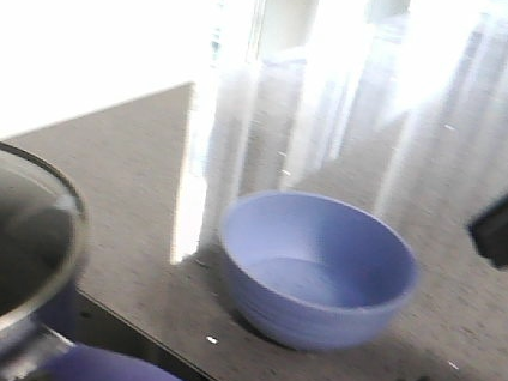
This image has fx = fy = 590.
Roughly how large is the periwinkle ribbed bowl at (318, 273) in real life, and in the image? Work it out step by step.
Physical size ≈ 14.6 cm
Edge pixels: (223, 271), (417, 271)
Size in pixels = 417 − 223 = 194 px
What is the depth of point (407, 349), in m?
0.46
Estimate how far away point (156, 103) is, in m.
0.75
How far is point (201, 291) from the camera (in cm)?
47.5
